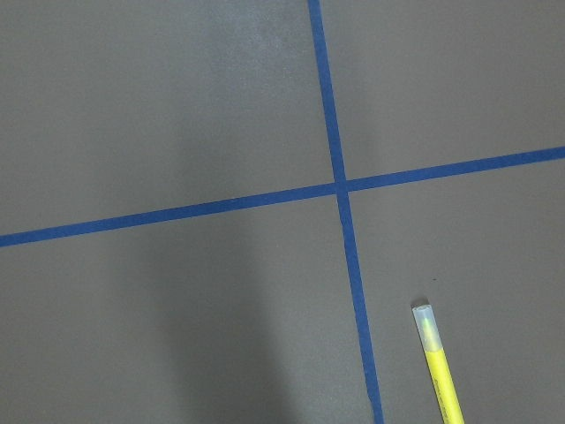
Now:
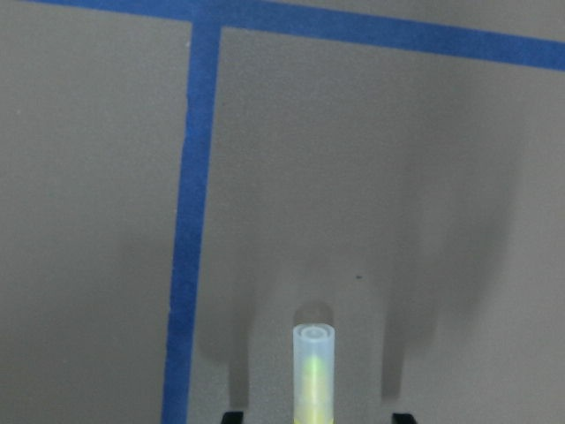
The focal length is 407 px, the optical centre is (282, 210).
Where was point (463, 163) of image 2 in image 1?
[463, 217]
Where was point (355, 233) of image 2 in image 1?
[426, 259]
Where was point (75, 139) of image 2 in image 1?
[301, 251]
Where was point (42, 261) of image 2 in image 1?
[297, 305]
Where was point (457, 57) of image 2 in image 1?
[446, 176]
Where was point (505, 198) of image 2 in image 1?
[488, 227]
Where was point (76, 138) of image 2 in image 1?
[301, 250]
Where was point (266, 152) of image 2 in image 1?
[378, 235]
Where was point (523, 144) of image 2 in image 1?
[487, 202]
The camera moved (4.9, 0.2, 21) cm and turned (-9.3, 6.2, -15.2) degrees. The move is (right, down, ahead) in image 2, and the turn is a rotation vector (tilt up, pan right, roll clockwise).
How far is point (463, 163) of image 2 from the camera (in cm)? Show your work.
In image 1: (463, 217)
Lens distortion: small
Without the rotation = (463, 217) rotated by (9.3, -6.2, 15.2) degrees = (414, 192)
Shift in x = 414 - 463 = -49 px
Pixels from centre = 414 - 282 = 132 px
Depth = (focal length × move right - pixels from centre × move ahead) / shift = (407 × 4.9 - 132 × 21) / (-49) = (1994.3 - 2772) / (-49) = -777.7 / (-49) = 15.9 cm
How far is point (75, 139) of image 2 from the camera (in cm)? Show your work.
In image 1: (301, 251)
Lens distortion: small
Without the rotation = (301, 251) rotated by (9.3, -6.2, 15.2) degrees = (255, 183)
Shift in x = 255 - 75 = 180 px
Pixels from centre = 255 - 282 = -27 px
Depth = (focal length × move right - pixels from centre × move ahead) / shift = (407 × 4.9 - (-27) × 21) / 180 = (1994.3 - (-567)) / 180 = 2561.3 / 180 = 14.2 cm
